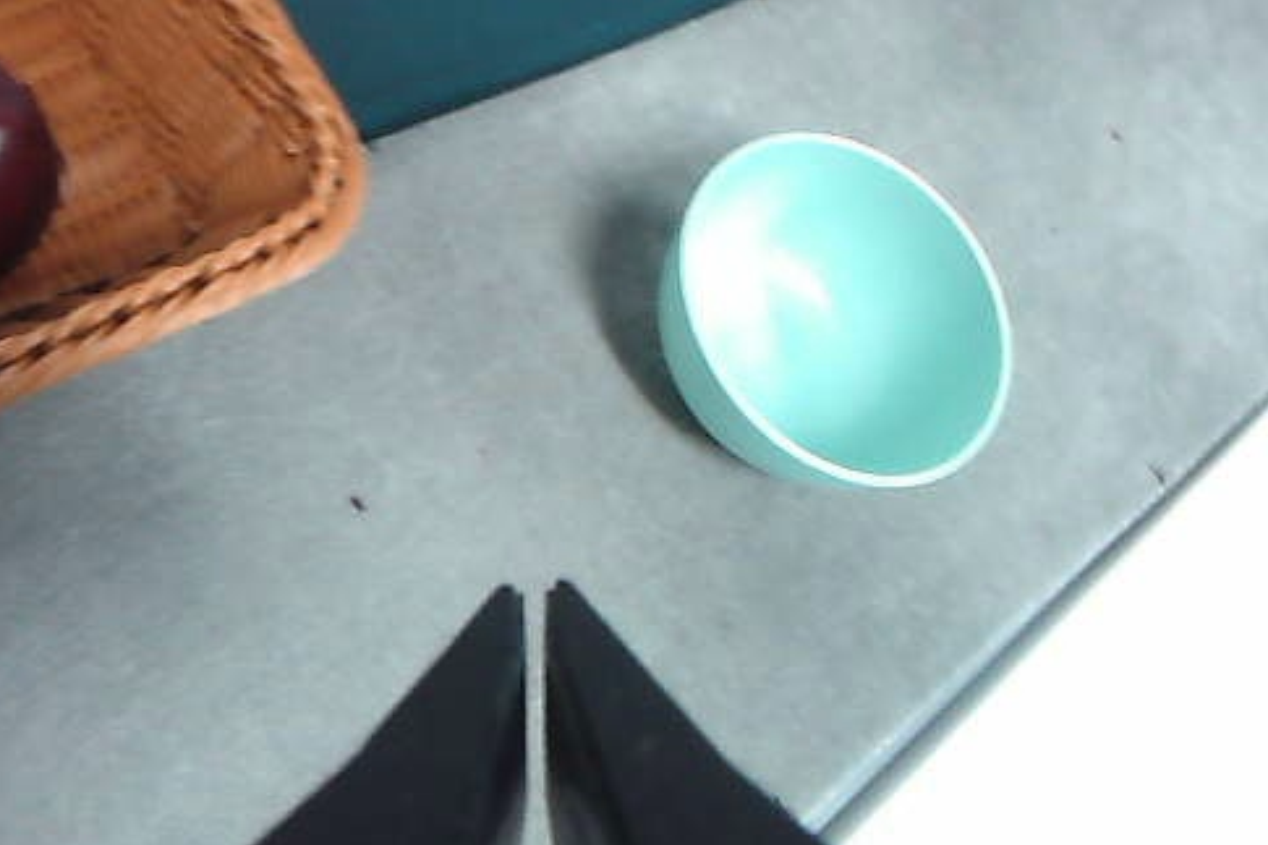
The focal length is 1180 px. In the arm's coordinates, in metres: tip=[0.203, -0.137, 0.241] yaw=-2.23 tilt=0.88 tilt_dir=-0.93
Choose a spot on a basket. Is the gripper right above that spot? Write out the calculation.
Basket: at (121, 176)
Going straight down, the gripper lands at: (284, 823)
Offset right in the picture ≈ -0.066 m
Offset up in the picture ≈ 0.175 m
Picture right, in the arm's axes = (cos(yaw), sin(yaw)) = (cos(-2.23), sin(-2.23)) = (-0.612, -0.790)
Picture up, in the arm's axes = (-sin(yaw), cos(yaw)) = (0.790, -0.612)
Move = offset right × picture right + offset up × picture up = -0.066 × (-0.612, -0.790) + 0.175 × (0.790, -0.612) = (0.179, -0.055) m
Target = tip + move = (0.203, -0.137) + (0.179, -0.055) = (0.382, -0.192) m
Length of the move = √(0.179² + (-0.055)²) = 0.187 m
Lined up (within 0.02 m)? 0.187 ≥ 0.02, so no
